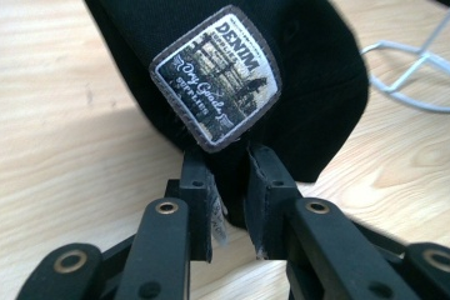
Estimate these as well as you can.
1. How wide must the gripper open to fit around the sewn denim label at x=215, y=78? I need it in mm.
Around 34 millimeters across.
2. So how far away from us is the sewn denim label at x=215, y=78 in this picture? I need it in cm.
8.2 centimeters, roughly.
